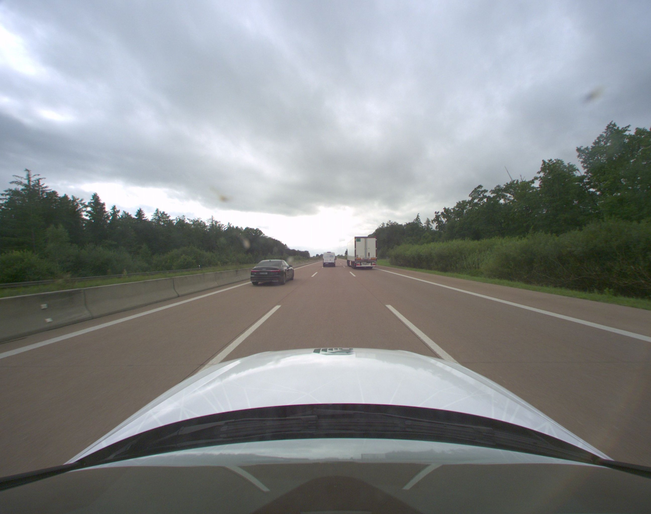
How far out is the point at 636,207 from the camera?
2535 cm

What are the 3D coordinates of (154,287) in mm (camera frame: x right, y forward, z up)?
(-6397, 8859, -1150)

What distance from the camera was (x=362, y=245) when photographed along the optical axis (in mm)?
27723

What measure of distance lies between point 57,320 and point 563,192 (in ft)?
192

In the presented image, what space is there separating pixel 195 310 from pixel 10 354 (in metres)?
3.39

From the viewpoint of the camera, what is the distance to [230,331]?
5.11 m

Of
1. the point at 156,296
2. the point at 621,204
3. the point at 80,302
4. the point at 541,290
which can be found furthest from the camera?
the point at 621,204

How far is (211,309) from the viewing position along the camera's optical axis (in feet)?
24.2

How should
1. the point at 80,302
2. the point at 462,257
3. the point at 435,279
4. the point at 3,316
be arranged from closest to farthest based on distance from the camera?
the point at 3,316 < the point at 80,302 < the point at 435,279 < the point at 462,257

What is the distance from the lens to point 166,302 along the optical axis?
873 centimetres

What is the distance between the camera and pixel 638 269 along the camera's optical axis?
10147 mm

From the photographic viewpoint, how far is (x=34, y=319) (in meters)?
5.25

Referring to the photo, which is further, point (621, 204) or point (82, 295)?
point (621, 204)

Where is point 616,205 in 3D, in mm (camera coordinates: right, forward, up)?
(31505, 26779, 5459)

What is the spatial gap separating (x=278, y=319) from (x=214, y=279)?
28.8 ft

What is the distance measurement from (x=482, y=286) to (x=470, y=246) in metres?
15.0

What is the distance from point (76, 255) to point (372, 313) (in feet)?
177

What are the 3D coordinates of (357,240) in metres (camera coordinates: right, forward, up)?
(3.05, 27.48, 1.67)

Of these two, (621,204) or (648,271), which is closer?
(648,271)

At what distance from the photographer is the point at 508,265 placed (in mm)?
17441

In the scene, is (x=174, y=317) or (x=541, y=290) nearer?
(x=174, y=317)

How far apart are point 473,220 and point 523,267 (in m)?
37.9

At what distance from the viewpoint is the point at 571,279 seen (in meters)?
12.2
